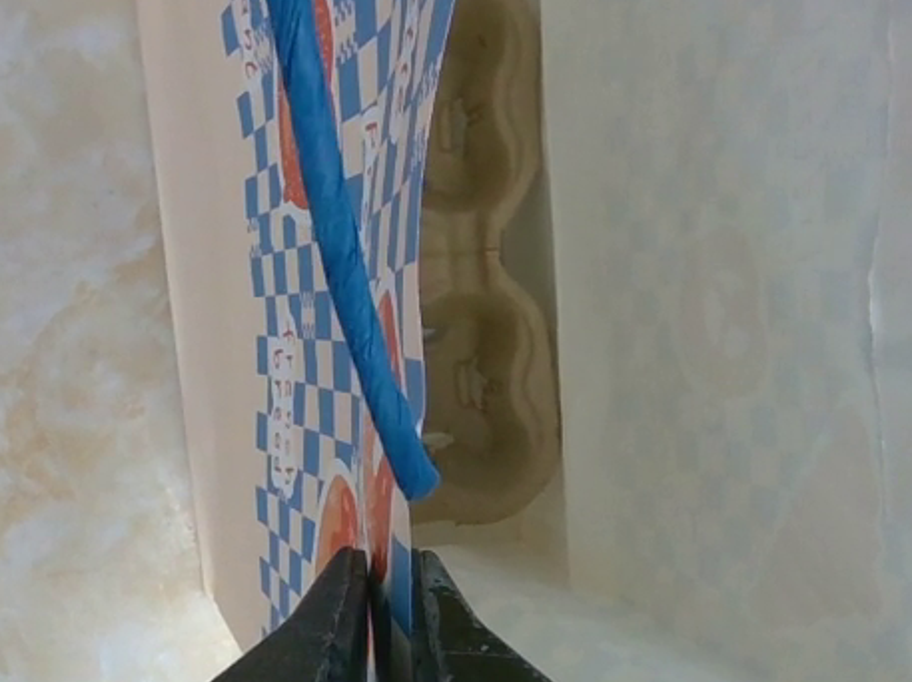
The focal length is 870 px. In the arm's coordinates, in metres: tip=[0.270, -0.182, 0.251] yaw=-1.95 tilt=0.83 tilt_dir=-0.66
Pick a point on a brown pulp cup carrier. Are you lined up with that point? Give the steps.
Brown pulp cup carrier: pixel (491, 395)
Going straight down, the gripper lands at: (229, 459)
Error right in the picture ≈ 0.097 m
Error up in the picture ≈ 0.028 m
Picture right, in the arm's axes = (cos(yaw), sin(yaw)) = (cos(-1.95), sin(-1.95)) = (-0.370, -0.929)
Picture up, in the arm's axes = (-sin(yaw), cos(yaw)) = (0.929, -0.370)
Move = error right · picture right + error up · picture up = 0.097 · (-0.370, -0.929) + 0.028 · (0.929, -0.370) = (-0.010, -0.100) m
Goal = tip + move = (0.270, -0.182) + (-0.010, -0.100) = (0.260, -0.282) m
Distance to move = √((-0.010)² + (-0.100)²) = 0.100 m
Lined up (within 0.02 m)? 0.100 ≥ 0.02, so no
